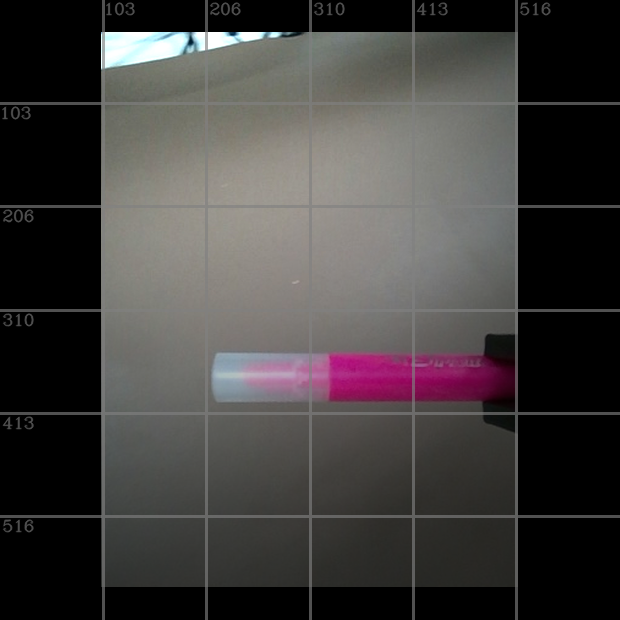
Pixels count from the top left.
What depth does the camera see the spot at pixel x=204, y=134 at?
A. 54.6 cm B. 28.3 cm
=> A
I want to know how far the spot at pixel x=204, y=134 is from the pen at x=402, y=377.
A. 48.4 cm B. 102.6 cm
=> A
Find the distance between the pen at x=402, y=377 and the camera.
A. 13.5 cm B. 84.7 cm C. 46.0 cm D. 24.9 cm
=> A
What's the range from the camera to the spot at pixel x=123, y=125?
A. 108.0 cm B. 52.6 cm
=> B
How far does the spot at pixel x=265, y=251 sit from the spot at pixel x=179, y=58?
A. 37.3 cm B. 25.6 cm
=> B
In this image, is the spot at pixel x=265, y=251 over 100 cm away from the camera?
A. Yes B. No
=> B
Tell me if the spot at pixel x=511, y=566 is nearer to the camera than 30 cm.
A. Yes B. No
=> B
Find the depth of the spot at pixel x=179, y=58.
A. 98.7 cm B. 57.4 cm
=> B
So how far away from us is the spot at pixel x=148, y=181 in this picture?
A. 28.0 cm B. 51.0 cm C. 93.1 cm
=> B
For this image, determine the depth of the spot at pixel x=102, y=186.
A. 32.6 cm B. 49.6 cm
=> B
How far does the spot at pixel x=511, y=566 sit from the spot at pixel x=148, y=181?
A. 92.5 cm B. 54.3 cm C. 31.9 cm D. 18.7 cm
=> B
